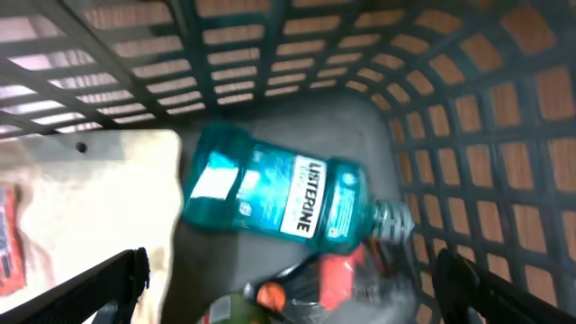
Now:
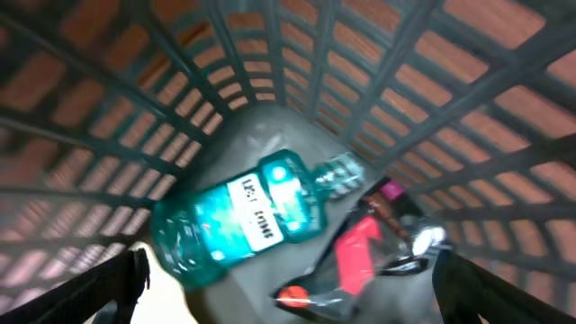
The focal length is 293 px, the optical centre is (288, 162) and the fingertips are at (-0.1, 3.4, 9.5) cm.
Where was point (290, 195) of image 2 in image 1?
[349, 204]
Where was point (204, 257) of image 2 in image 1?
[228, 201]
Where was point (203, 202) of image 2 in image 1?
[267, 154]
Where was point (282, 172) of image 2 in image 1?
[351, 180]
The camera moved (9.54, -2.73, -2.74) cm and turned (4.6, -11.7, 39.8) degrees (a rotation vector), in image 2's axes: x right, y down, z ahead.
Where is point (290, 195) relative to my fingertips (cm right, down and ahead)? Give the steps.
In image 1: (349, 204)
Lens distortion: small
Corrected for the turn = (349, 204) rotated by (-4.6, 11.7, -39.8) degrees = (434, 156)
Shift in x = 434 - 290 = 144 px
Pixels from centre = 434 - 288 = 146 px
Depth = (focal length * move right - pixels from centre * move ahead) / shift = (293 * 9.54 - 146 * (-2.74)) / 144 = (2795.22 - (-400.04)) / 144 = 3195.26 / 144 = 22.2 cm
Right of the camera = (x - centre x) * depth / focal length = (290 - 288) * 22.2 / 293 = 0.2 cm
Down from the camera = (y - centre y) * depth / focal length = (195 - 162) * 22.2 / 293 = 2.5 cm
From the fingertips = (right, down, depth) - fingertips = (0.2, 2.5, 22.2) - (-0.1, 3.4, 9.5) = (0.3, -0.9, 12.7) cm
Would closing now pinch that exact spot? no
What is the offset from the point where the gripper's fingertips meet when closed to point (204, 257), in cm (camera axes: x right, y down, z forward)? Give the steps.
In image 1: (228, 201)
Lens distortion: small
Corrected for the turn = (228, 201) rotated by (-4.6, 11.7, -39.8) degrees = (330, 233)
Shift in x = 330 - 204 = 126 px
Pixels from centre = 330 - 288 = 42 px
Depth = (focal length * move right - pixels from centre * move ahead) / shift = (293 * 9.54 - 42 * (-2.74)) / 126 = (2795.22 - (-115.08)) / 126 = 2910.3 / 126 = 23.1 cm
Right of the camera = (x - centre x) * depth / focal length = (204 - 288) * 23.1 / 293 = -6.6 cm
Down from the camera = (y - centre y) * depth / focal length = (257 - 162) * 23.1 / 293 = 7.5 cm
From the fingertips = (right, down, depth) - fingertips = (-6.6, 7.5, 23.1) - (-0.1, 3.4, 9.5) = (-6.5, 4.1, 13.6) cm
Would closing now pinch that exact spot? no
